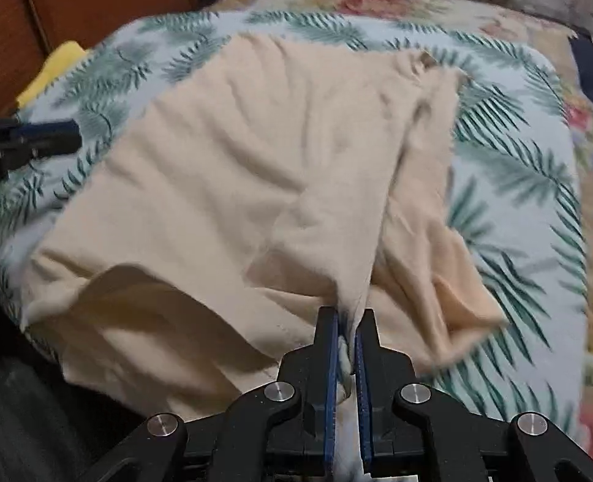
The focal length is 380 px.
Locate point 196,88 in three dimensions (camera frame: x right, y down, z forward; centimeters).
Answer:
(-8.7, -12.6, 29.2)

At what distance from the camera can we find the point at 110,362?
159 millimetres

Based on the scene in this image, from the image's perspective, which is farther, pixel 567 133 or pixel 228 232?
pixel 567 133

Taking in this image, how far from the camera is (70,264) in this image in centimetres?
17.2

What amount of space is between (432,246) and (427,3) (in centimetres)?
132.7

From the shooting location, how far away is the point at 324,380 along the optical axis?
0.277 feet

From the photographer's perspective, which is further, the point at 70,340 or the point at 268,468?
the point at 70,340

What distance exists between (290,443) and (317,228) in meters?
0.113

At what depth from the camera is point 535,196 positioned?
0.749ft

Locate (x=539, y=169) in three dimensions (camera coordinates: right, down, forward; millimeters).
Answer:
(183, -53, 241)

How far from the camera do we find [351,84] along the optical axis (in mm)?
292

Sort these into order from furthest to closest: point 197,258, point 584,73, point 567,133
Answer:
point 584,73 → point 567,133 → point 197,258

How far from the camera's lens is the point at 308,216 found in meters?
0.176

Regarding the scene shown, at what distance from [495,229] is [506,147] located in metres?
0.087

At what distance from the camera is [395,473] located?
0.065 m

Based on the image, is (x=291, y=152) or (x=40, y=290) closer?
(x=40, y=290)

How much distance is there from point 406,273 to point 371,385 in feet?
0.327

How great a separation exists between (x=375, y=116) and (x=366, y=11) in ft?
3.553

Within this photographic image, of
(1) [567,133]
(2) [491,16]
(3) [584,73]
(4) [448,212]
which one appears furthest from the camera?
(2) [491,16]

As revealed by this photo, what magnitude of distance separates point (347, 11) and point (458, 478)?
52.47 inches

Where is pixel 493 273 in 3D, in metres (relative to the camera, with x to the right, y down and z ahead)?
(0.115, 0.020, 0.201)

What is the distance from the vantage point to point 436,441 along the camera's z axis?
6.0 cm

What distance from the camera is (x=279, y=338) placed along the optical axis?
14.4cm
